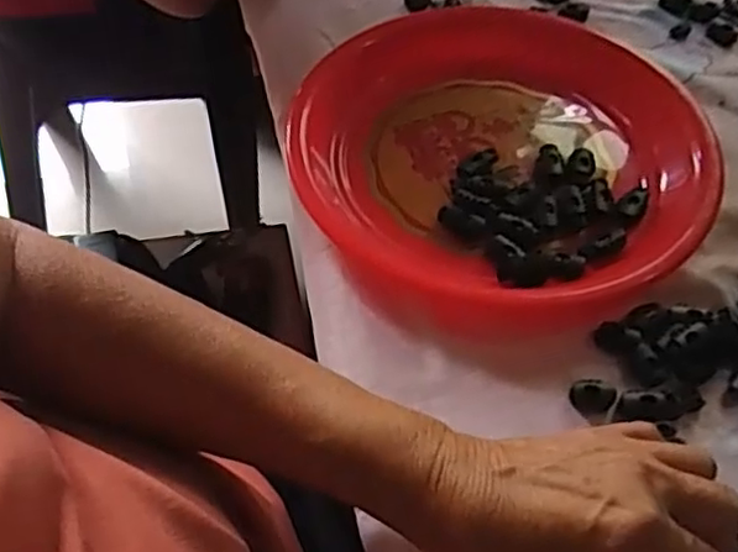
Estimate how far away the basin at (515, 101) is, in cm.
48.6
